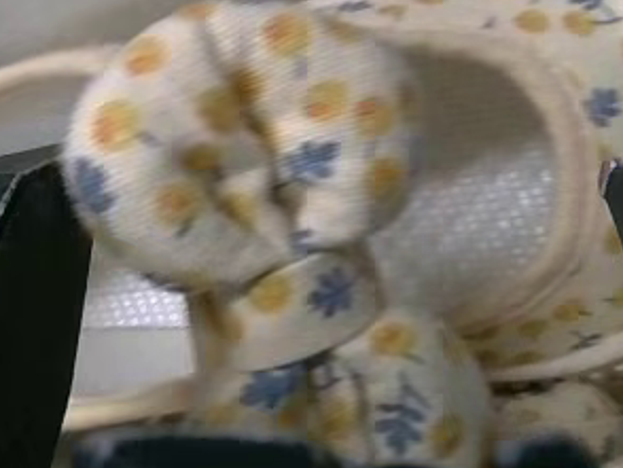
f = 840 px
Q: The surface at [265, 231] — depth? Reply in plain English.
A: Maybe 0.09 m.
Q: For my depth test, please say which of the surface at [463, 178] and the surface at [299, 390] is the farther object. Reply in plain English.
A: Probably the surface at [463, 178].
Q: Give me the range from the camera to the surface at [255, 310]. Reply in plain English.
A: I'd say 0.09 m.
